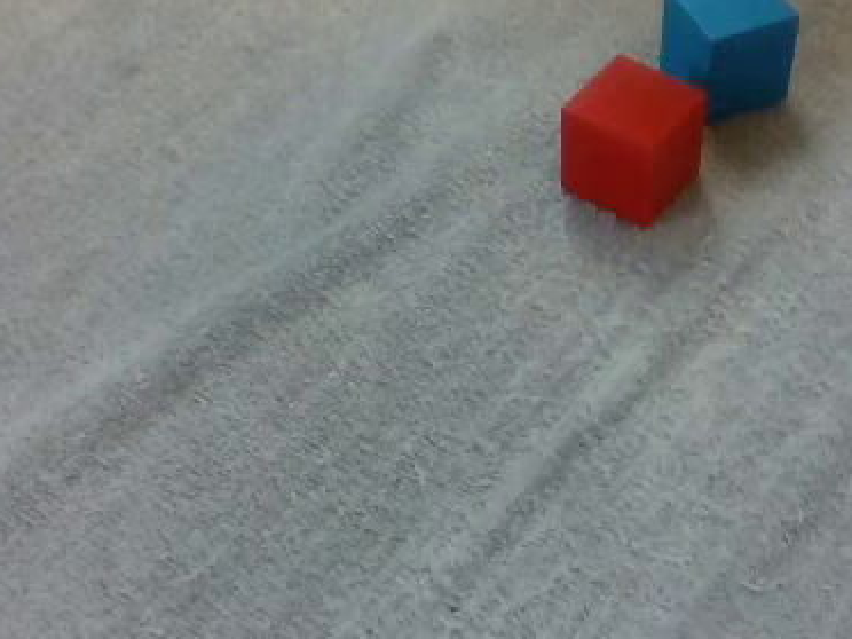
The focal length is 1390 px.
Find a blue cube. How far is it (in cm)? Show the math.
Position in the image: (729, 30)
Edge pixels: (661, 58), (799, 24)
Apparent size = √((799 - 661)² + (58 - 24)²) = 142 px
True size ≈ 5.8 cm
Distance from the camera = focal length · true size / apparent size = 1390 · 5.8 / 142 = 56.8 cm
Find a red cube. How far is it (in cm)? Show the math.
Position in the image: (633, 122)
Edge pixels: (601, 205), (661, 71)
Apparent size = √((661 - 601)² + (205 - 71)²) = 147 px
True size ≈ 5.3 cm
Distance from the camera = focal length · true size / apparent size = 1390 · 5.3 / 147 = 50.1 cm
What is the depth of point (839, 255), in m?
0.516
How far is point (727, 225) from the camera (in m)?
0.525
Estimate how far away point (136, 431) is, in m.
0.456
